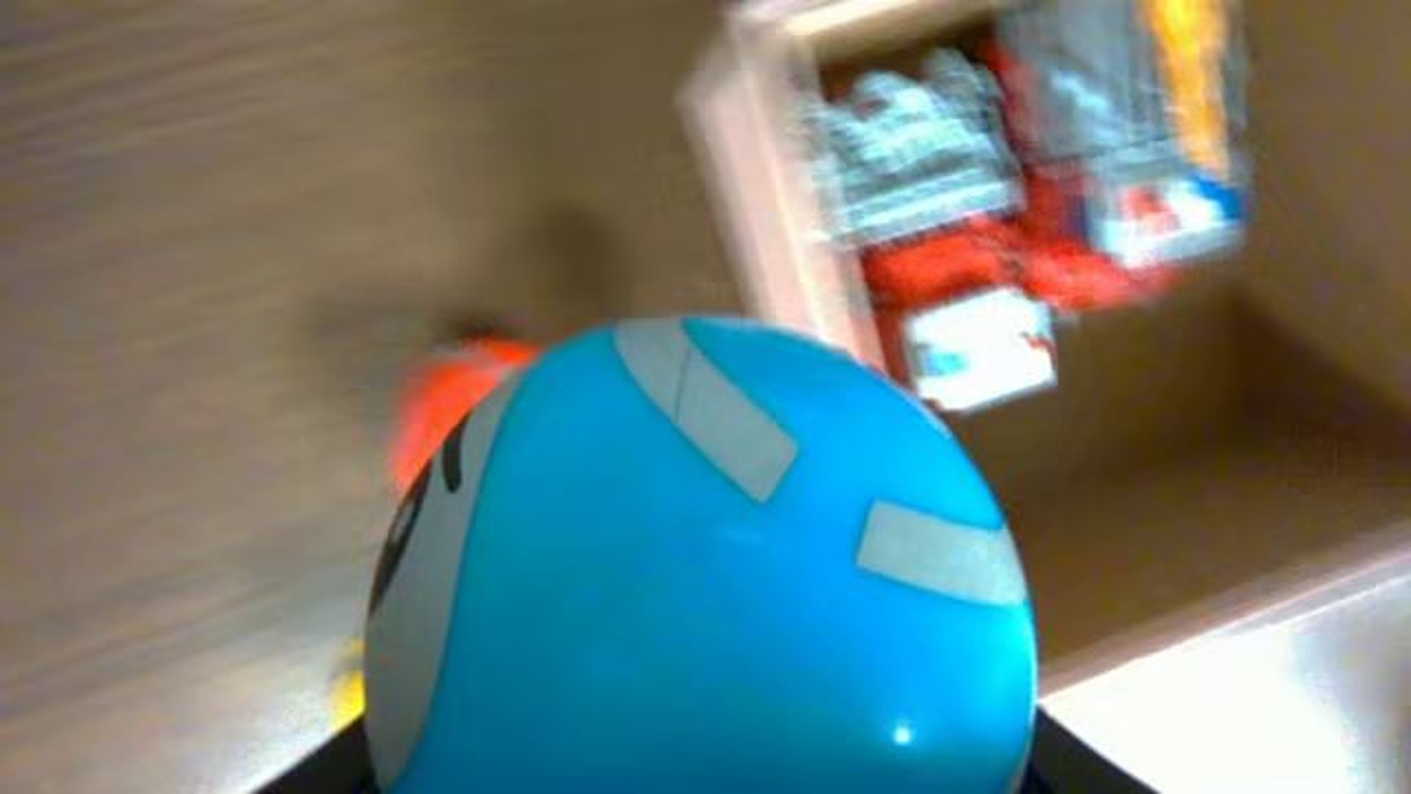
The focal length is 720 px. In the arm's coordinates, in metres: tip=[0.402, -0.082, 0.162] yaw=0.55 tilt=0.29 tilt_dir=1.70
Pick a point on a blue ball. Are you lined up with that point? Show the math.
Blue ball: at (702, 598)
Where the gripper would land: (647, 402)
Gap right in the image ≈ -0.004 m
Gap up in the image ≈ 0.025 m, ignoring height (the point only appears below the landing spot because of the viewpoint)
Image right, in the arm's axes = (cos(yaw), sin(yaw)) = (cos(0.55), sin(0.55)) = (0.853, 0.523)
Image up, in the arm's axes = (-sin(yaw), cos(yaw)) = (-0.523, 0.853)
Move = gap right × image right + gap up × image up = -0.004 × (0.853, 0.523) + 0.025 × (-0.523, 0.853) = (-0.016, 0.019) m
Target = tip + move = (0.402, -0.082) + (-0.016, 0.019) = (0.386, -0.063) m
Length of the move = √((-0.016)² + 0.019²) = 0.025 m
Lined up (within 0.02 m)? 0.025 ≥ 0.02, so no
